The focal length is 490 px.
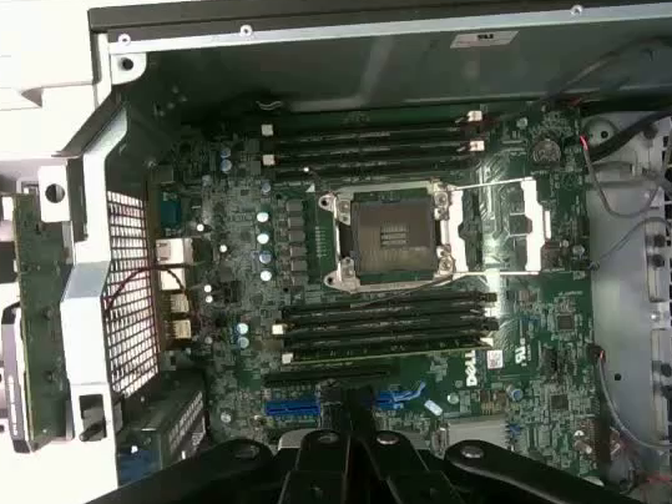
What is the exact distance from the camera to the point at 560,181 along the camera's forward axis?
361 mm

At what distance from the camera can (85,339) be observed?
19.7 cm

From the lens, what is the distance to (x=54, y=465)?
36.3 cm

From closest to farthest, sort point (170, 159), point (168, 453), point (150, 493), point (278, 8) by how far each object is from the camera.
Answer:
point (150, 493) < point (278, 8) < point (168, 453) < point (170, 159)

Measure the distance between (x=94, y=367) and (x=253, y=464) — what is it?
0.430 feet

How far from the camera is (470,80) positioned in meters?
0.310

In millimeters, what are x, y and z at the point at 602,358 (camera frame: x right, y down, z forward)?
(184, 74, 343)

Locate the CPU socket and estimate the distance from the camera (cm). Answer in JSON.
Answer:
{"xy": [389, 236], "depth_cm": 35.2}

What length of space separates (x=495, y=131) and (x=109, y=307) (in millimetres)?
281

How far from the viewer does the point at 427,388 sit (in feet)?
1.173

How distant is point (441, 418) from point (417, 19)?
27.0 centimetres

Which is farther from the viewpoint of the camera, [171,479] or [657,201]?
[657,201]

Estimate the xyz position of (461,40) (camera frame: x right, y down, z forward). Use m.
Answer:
(0.062, -0.104, 0.245)

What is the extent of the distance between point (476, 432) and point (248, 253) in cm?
20.8

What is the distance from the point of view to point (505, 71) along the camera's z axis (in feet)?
0.971

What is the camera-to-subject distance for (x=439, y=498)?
0.083 meters

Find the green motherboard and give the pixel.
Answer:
[520,265]

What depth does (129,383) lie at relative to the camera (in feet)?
0.847

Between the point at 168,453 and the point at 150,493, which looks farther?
the point at 168,453
